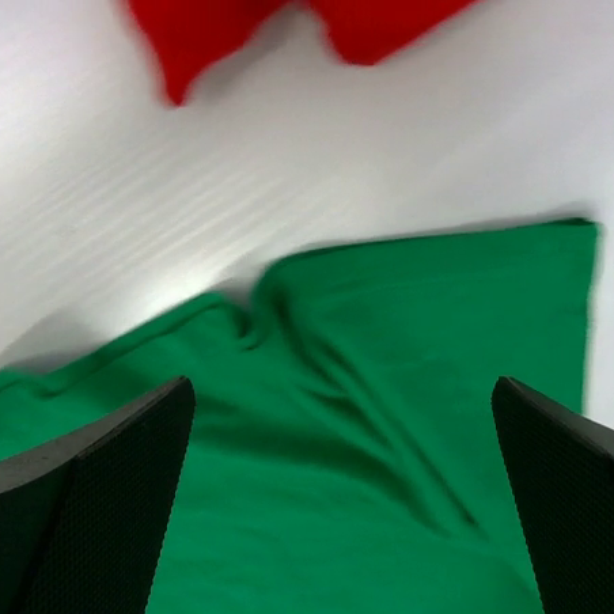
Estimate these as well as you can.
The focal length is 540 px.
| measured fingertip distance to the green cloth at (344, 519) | 15.3 centimeters |
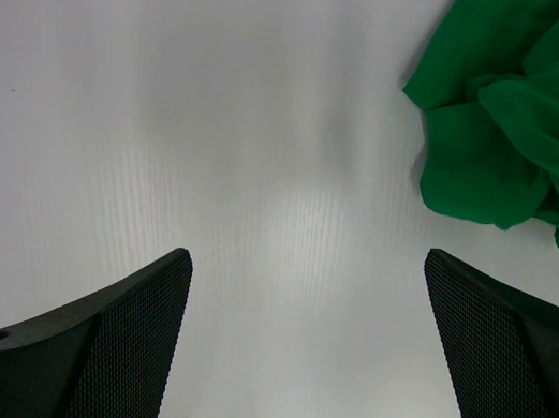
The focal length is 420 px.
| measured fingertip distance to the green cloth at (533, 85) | 17.6 centimeters |
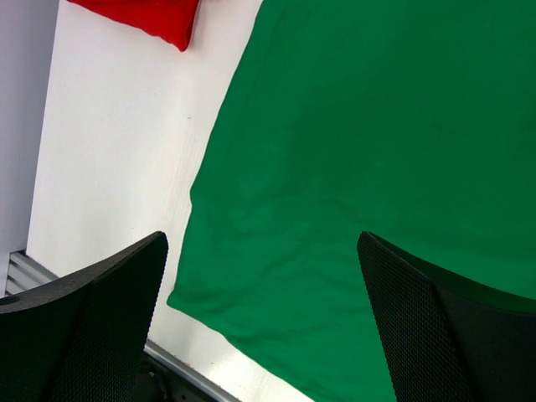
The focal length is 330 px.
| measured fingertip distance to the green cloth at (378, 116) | 19.2 centimeters |
